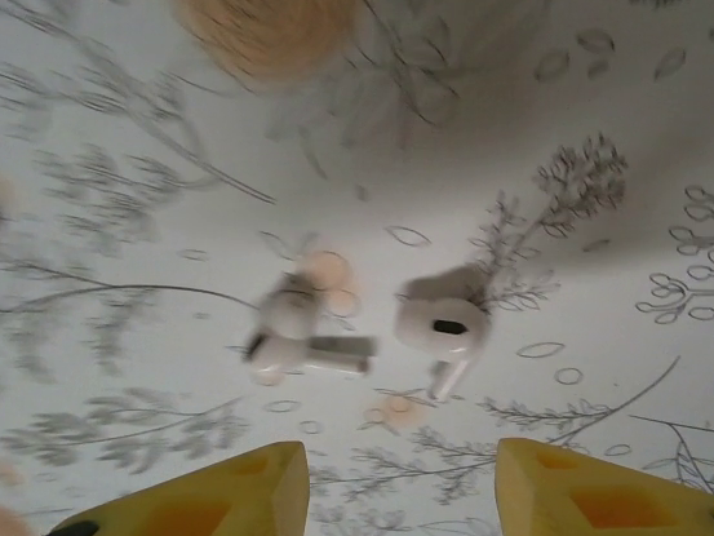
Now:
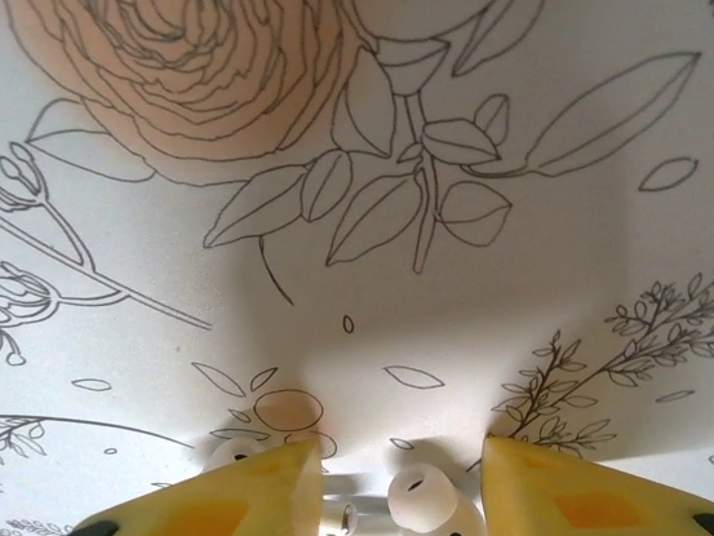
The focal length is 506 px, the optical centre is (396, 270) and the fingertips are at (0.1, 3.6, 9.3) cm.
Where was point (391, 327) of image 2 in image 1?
[390, 194]
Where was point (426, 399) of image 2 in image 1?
[419, 255]
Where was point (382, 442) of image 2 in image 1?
[391, 296]
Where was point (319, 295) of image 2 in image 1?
[343, 171]
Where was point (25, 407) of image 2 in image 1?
[149, 277]
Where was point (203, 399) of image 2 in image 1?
[266, 264]
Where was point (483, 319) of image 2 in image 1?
[449, 184]
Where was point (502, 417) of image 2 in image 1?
[474, 270]
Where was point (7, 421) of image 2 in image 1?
[137, 291]
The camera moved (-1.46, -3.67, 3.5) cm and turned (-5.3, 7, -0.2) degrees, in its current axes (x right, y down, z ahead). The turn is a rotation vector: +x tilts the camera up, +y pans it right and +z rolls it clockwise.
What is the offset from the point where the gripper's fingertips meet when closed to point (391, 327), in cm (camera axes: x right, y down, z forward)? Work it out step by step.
Same point in image 1: (390, 194)
Lens distortion: small
With the camera's turn undone = (390, 194) rotated by (5.3, -7, 0.2) degrees = (327, 144)
Disparity in y = 144 - 327 = -183 px
Pixels from centre = 144 - 270 = -126 px
Depth = (focal length × move down - pixels from centre × move ahead) / disparity = (506 × (-3.67) - (-126) × 3.5) / (-183) = (-1857.02 - (-441)) / (-183) = -1416.02 / (-183) = 7.7 cm
Right of the camera = (x - centre x) × depth / focal length = (391 - 396) × 7.7 / 506 = -0.1 cm
Down from the camera = (y - centre y) × depth / focal length = (327 - 270) × 7.7 / 506 = 0.9 cm
Offset = (right, down, depth) - fingertips = (-0.1, 0.9, 7.7) - (0.1, 3.6, 9.3) = (-0.2, -2.7, -1.6) cm
Is that point where the fingertips would close? no
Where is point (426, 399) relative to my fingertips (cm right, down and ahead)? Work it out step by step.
Same point in image 1: (419, 255)
Lens distortion: small
With the camera's turn undone = (419, 255) rotated by (5.3, -7, 0.2) degrees = (357, 208)
Disparity in y = 208 - 399 = -191 px
Pixels from centre = 208 - 270 = -62 px
Depth = (focal length × move down - pixels from centre × move ahead) / disparity = (506 × (-3.67) - (-62) × 3.5) / (-191) = (-1857.02 - (-217)) / (-191) = -1640.02 / (-191) = 8.6 cm
Right of the camera = (x - centre x) × depth / focal length = (426 - 396) × 8.6 / 506 = 0.5 cm
Down from the camera = (y - centre y) × depth / focal length = (399 - 270) × 8.6 / 506 = 2.2 cm
Offset = (right, down, depth) - fingertips = (0.5, 2.2, 8.6) - (0.1, 3.6, 9.3) = (0.4, -1.4, -0.7) cm
Is that point where the fingertips would close? maybe
